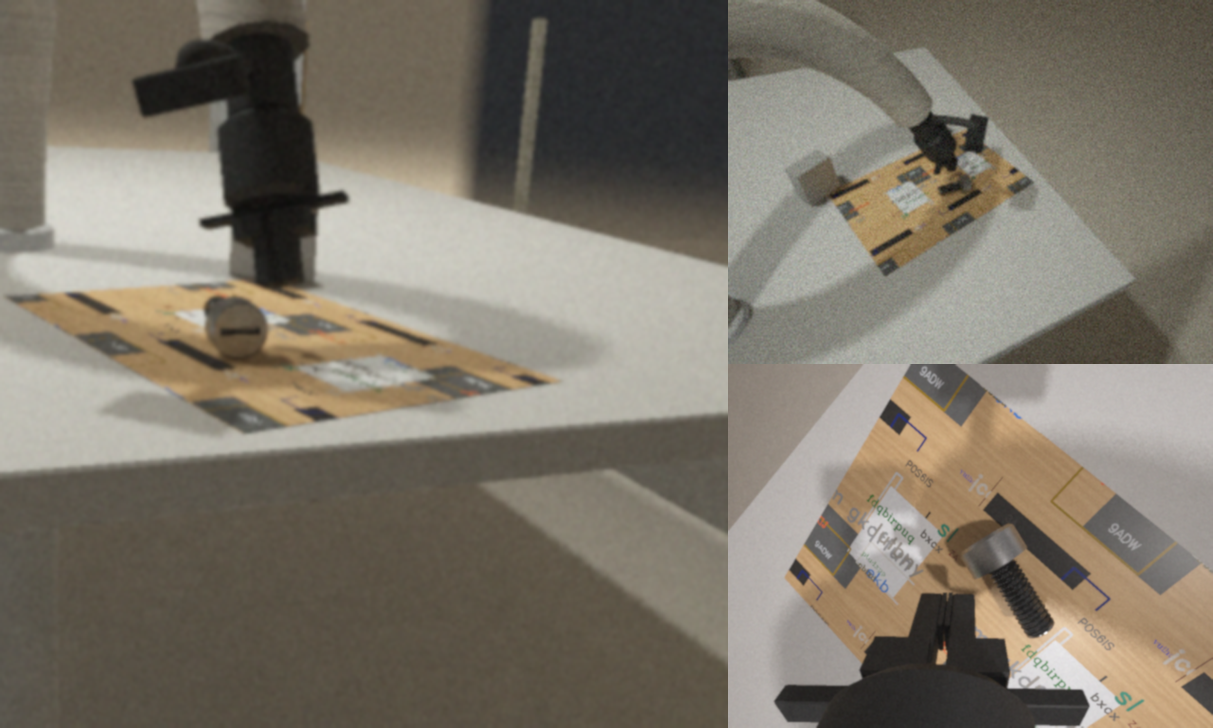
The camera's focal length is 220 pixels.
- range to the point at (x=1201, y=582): 13cm
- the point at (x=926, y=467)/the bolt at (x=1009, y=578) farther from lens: the point at (x=926, y=467)
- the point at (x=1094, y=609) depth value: 14cm
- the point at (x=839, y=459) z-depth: 18cm
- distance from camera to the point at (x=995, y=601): 16cm
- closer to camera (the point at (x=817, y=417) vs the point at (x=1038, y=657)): the point at (x=1038, y=657)
